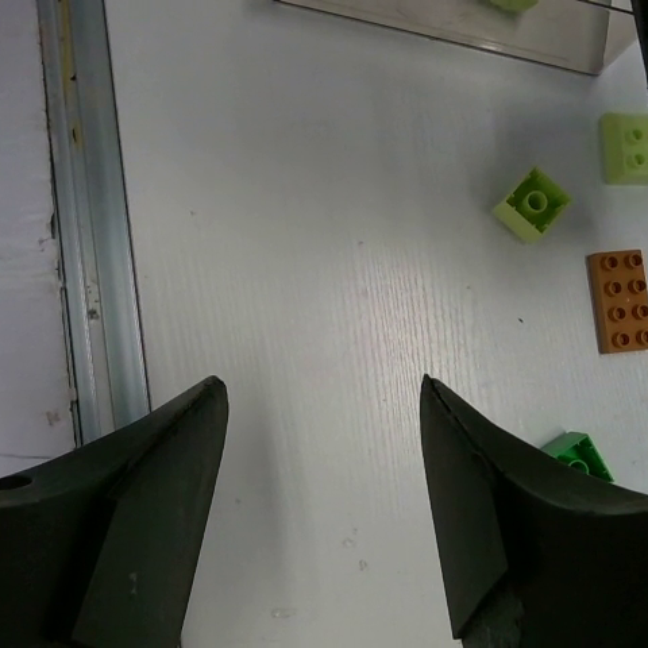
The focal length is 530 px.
- Hey, are your fingertips off to the right of the green lego near (636, 154)?
A: Yes B: No
- B
- Is the orange-brown lego near (618, 282) farther than 0.3 metres from the gripper's fingertips by straight-line distance?
A: No B: Yes
- A
- Tell me whether the orange-brown lego near (618, 282) needs to go down or up in the image to reach the green lego near (636, 154).
A: up B: down
- A
- Would going 0.4 metres forward take the gripper's fingertips beyond the green lego near (636, 154)?
A: Yes B: No
- A
